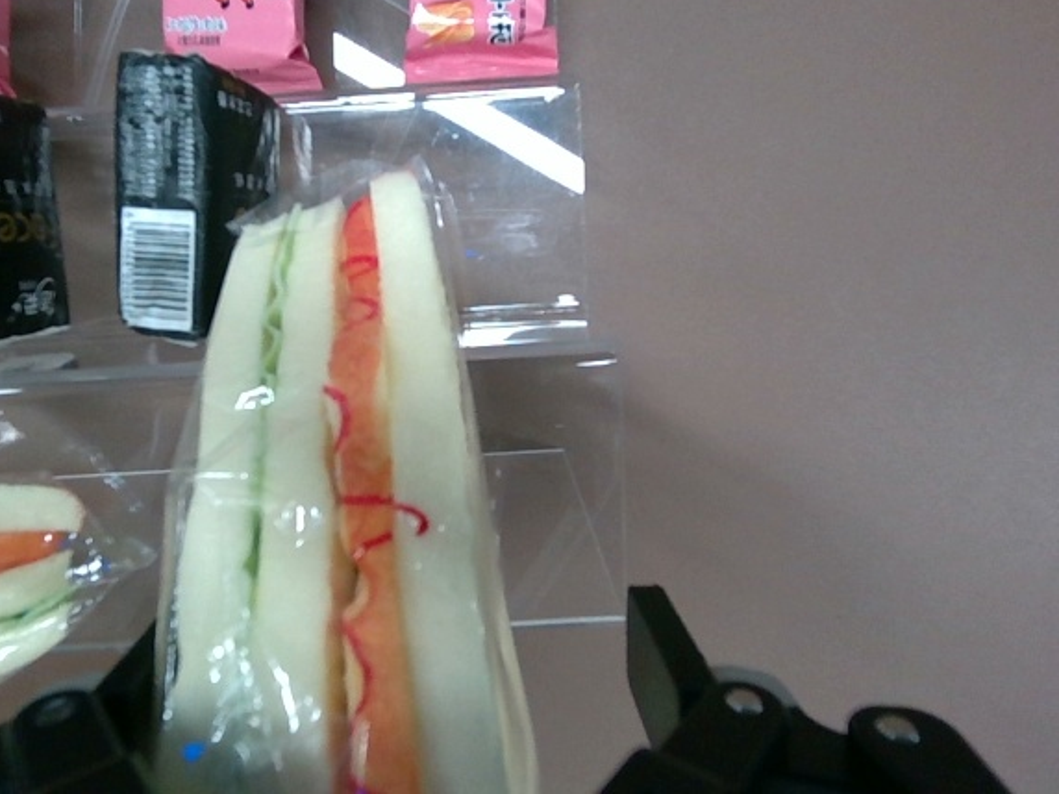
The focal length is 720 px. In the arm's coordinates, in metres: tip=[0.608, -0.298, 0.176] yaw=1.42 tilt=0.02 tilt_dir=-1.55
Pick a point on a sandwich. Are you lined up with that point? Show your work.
Sandwich: at (336, 515)
Where the gripper would land: (429, 595)
Error right in the picture ≈ -0.013 m
Error up in the picture ≈ 0.028 m
Picture right, in the arm's axes = (cos(yaw), sin(yaw)) = (cos(1.42), sin(1.42)) = (0.150, 0.989)
Picture up, in the arm's axes = (-sin(yaw), cos(yaw)) = (-0.989, 0.150)
Move = error right * picture right + error up * picture up = -0.013 * (0.150, 0.989) + 0.028 * (-0.989, 0.150) = (-0.030, -0.009) m
New position = tip + move = (0.608, -0.298) + (-0.030, -0.009) = (0.578, -0.307) m
Length of the move = sqrt((-0.030)^2 + (-0.009)^2) = 0.031 m
Lined up (within 0.02 m)? 0.031 >= 0.02, so no
